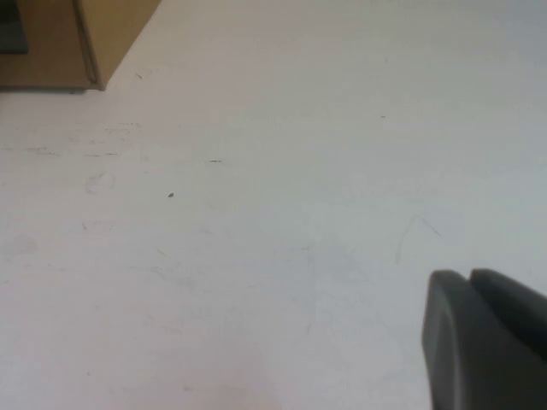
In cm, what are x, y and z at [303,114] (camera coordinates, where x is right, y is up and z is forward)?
(3.2, 8.2, 44.2)

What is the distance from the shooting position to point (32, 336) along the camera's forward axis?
272 mm

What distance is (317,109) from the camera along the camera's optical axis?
1.469 ft

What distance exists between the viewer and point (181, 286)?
297 mm

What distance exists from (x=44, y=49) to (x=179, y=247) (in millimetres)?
242

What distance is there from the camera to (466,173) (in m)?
0.38

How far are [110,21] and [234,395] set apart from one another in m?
0.38

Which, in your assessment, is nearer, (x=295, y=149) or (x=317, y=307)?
(x=317, y=307)

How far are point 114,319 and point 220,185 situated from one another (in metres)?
0.13

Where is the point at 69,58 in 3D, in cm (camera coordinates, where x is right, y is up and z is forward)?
(-16.9, 13.1, 44.7)

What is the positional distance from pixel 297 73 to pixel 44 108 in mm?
231

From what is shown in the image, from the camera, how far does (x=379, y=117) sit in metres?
0.44

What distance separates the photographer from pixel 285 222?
33.8 centimetres

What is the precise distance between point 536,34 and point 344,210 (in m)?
0.38

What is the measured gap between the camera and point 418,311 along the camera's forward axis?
283 millimetres

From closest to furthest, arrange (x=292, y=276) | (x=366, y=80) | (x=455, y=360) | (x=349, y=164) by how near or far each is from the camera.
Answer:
(x=455, y=360) < (x=292, y=276) < (x=349, y=164) < (x=366, y=80)

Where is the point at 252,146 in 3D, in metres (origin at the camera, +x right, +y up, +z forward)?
(-0.011, 0.051, 0.406)

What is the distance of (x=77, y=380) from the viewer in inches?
9.95

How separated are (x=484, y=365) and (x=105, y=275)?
261mm

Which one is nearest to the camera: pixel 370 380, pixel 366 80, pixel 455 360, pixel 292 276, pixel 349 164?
pixel 455 360

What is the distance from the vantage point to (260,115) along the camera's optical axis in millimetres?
441

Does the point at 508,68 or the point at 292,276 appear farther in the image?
the point at 508,68

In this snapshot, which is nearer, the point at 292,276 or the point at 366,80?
the point at 292,276
